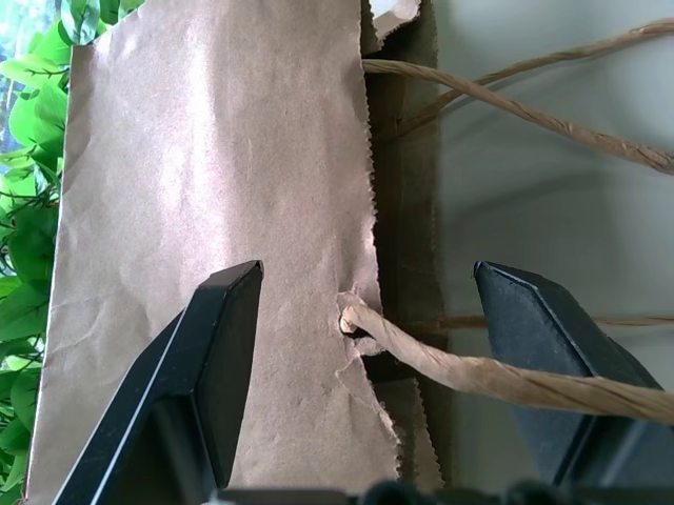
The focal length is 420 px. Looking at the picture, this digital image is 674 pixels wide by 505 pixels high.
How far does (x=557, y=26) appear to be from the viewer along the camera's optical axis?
12.7cm

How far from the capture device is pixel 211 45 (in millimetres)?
147

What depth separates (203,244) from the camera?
0.142 m

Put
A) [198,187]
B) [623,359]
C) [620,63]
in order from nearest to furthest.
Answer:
[623,359] < [620,63] < [198,187]

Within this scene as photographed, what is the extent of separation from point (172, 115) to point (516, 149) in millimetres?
126

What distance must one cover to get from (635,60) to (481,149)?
46 mm

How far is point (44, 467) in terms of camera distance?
6.19 inches

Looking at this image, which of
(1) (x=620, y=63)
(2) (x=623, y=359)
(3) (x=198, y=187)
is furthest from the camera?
(3) (x=198, y=187)

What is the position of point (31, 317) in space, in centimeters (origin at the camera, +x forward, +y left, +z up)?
(22.6, 16.7, -3.5)

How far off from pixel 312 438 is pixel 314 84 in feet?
0.334

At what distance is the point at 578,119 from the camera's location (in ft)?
0.389

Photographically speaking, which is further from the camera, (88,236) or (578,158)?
(88,236)

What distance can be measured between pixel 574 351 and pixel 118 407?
0.070 meters

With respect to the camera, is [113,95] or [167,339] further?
[113,95]

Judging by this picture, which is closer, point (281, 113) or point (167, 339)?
point (167, 339)

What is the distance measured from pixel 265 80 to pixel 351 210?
0.055m

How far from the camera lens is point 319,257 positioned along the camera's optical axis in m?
0.117

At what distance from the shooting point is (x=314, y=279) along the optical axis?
4.61 inches

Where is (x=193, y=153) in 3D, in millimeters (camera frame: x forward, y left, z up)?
(150, 51, 36)

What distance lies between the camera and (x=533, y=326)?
78 millimetres

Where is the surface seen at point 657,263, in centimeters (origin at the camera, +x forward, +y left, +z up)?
(10.0, -7.8, -0.2)

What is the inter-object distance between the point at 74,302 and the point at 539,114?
0.614ft

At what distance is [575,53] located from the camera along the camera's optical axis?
12.2 cm
